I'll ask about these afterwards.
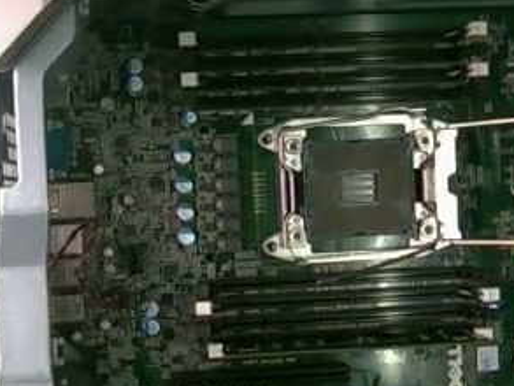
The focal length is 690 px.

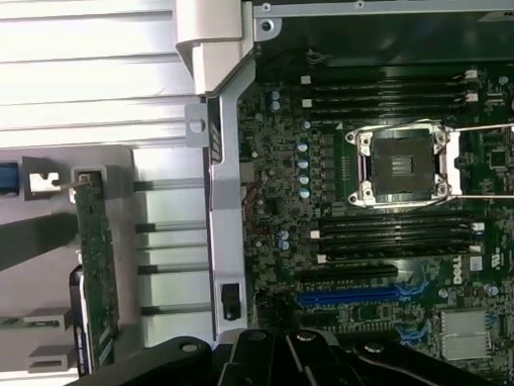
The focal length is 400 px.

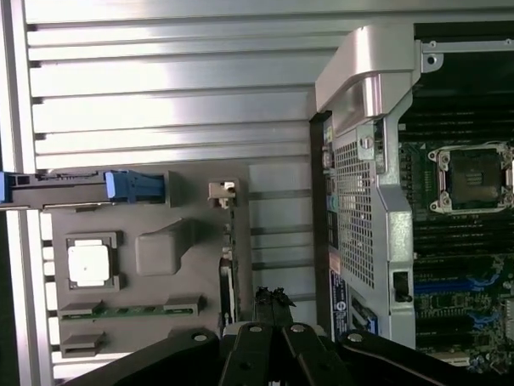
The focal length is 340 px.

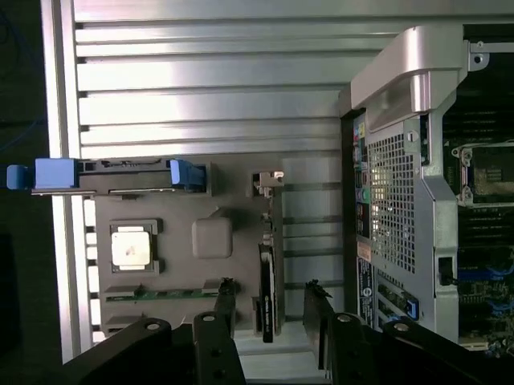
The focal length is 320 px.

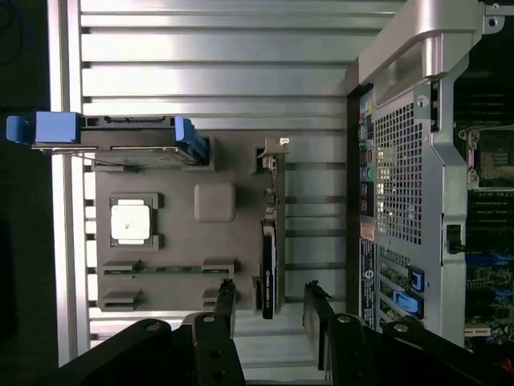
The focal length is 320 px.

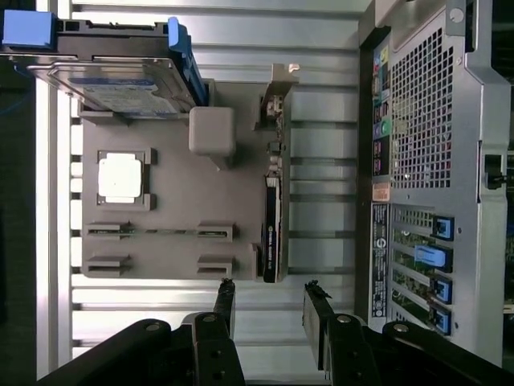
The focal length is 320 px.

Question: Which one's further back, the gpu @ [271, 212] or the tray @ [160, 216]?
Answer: The tray

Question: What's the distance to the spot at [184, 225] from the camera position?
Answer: About 33.5 cm

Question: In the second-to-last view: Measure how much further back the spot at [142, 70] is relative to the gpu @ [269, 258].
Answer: About 7.2 cm

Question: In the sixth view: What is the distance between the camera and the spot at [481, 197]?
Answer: About 17.8 cm

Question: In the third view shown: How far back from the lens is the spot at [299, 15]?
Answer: About 37.7 cm

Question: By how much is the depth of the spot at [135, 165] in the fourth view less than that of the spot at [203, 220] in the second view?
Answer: 15.7 cm

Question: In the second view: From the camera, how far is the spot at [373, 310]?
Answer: About 36.9 cm

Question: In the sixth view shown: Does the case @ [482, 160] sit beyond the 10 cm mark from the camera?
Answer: Yes

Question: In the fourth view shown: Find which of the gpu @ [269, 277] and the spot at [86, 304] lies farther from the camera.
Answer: The spot at [86, 304]

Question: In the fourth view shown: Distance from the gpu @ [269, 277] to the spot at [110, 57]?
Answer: About 31.1 cm

